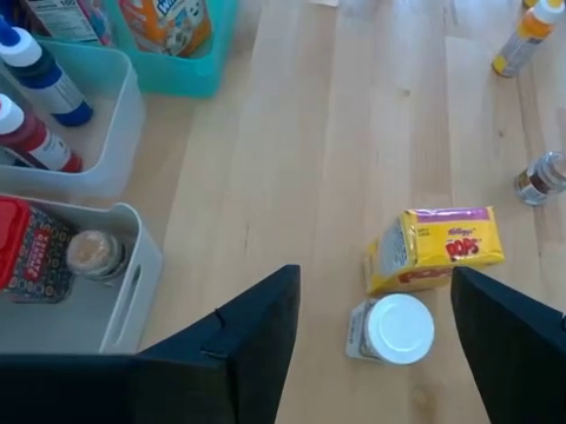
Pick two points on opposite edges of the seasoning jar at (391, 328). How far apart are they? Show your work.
True span ≈ 4.4 cm
Endpoints: (387, 362), (397, 293)
Span in pixels = √((397 - 387)² + (362 - 293)²) = 70 px
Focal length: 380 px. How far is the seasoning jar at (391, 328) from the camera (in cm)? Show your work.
Depth = focal length · true span / span in pixels = 380 · 4.4 / 70 = 23.9 cm
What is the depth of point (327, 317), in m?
0.350
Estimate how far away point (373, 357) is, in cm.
26.5
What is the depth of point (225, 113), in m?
0.408
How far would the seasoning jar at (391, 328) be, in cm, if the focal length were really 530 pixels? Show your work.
Depth = focal length · true span / span in pixels = 530 · 4.4 / 70 = 33.3 cm
